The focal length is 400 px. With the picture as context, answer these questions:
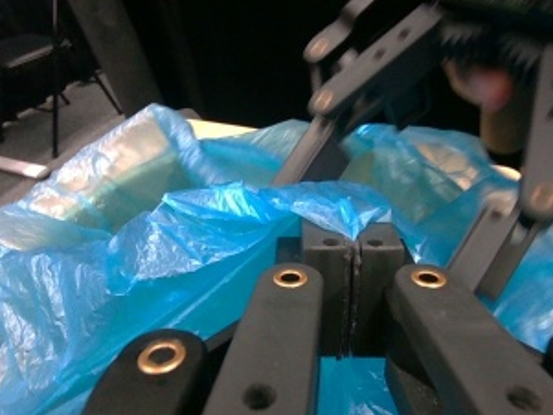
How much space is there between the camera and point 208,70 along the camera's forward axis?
1.366 metres

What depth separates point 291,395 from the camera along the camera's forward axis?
0.161 feet

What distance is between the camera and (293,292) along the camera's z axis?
70mm

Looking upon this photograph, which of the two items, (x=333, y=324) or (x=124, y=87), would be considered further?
(x=124, y=87)

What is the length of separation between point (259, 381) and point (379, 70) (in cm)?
9.7

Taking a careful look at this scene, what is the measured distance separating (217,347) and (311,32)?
113.9 centimetres

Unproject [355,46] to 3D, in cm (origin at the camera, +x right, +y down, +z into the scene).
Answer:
(3.0, -6.0, 14.7)

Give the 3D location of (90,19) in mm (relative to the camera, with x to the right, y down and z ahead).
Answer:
(-615, -627, 1371)

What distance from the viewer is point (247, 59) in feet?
4.121

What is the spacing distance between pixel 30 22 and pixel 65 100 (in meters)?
0.423

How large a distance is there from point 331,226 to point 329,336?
2.5cm

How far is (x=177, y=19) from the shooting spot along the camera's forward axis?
4.249ft

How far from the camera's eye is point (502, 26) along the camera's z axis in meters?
0.123

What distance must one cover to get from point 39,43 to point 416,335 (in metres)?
2.217

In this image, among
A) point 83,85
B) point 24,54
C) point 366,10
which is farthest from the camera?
point 83,85

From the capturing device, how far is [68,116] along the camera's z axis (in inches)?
89.51

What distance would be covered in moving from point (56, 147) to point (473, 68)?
85.31 inches

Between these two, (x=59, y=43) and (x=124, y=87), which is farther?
(x=59, y=43)

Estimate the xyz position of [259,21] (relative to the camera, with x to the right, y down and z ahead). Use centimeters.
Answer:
(-4.5, -53.5, 115.1)

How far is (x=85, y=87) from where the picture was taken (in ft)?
8.360

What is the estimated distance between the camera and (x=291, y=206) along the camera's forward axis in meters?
0.104

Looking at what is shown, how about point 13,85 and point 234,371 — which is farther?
point 13,85

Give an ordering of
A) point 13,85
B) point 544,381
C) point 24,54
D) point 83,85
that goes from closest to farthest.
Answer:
point 544,381 → point 24,54 → point 13,85 → point 83,85
